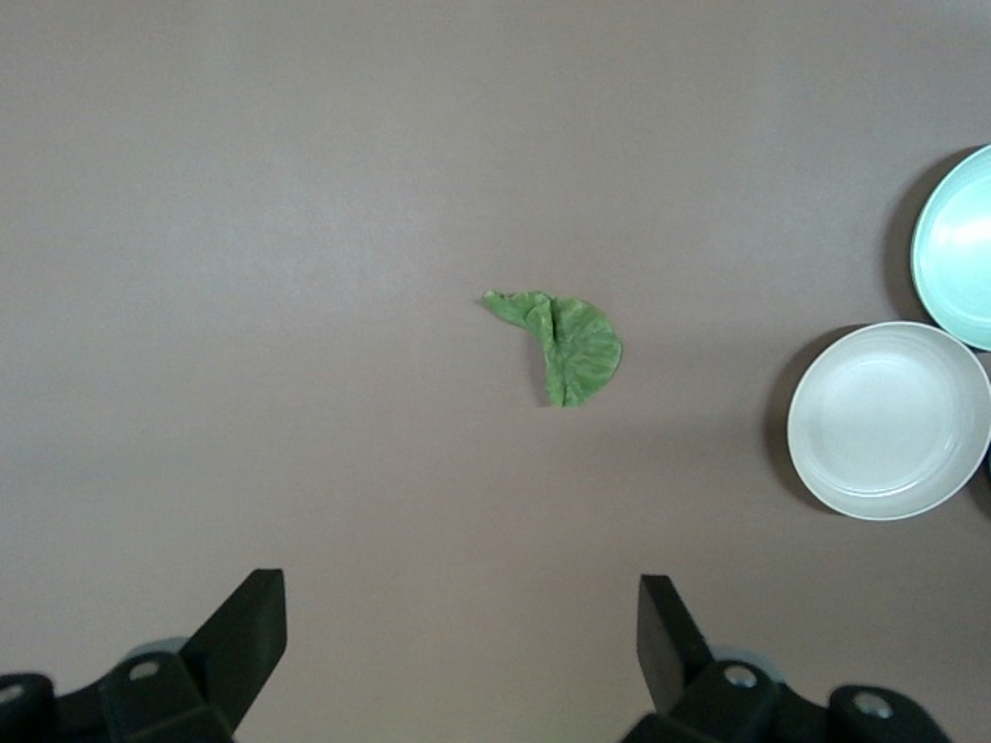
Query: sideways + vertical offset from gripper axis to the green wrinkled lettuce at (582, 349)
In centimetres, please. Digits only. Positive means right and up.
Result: [9.1, 5.3]
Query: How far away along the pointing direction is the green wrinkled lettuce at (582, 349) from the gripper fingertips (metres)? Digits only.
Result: 0.436
